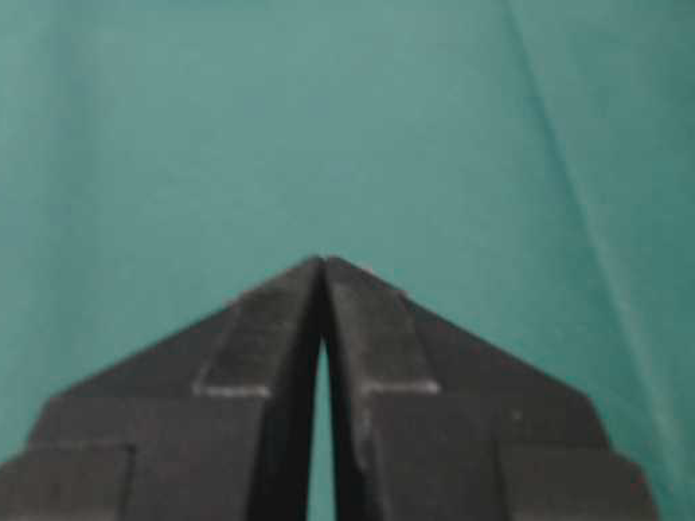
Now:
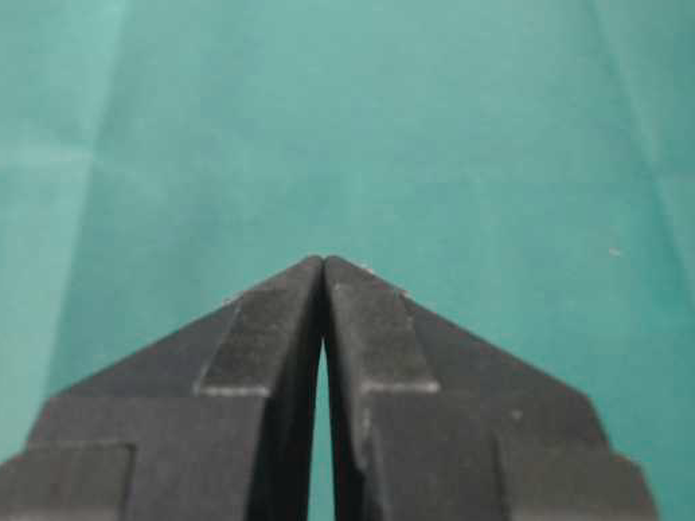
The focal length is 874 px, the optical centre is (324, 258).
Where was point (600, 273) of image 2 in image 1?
out of view
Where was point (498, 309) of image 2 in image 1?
out of view
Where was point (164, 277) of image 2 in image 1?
out of view
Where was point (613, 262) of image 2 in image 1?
out of view
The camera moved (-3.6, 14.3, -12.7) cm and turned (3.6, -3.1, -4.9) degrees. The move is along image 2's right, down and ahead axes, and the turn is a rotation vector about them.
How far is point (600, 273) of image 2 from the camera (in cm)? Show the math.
Same point in image 1: out of view, so can't triangulate
Depth: about 34.5 cm
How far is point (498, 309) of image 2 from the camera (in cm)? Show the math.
Same point in image 1: out of view, so can't triangulate
Depth: about 33.4 cm
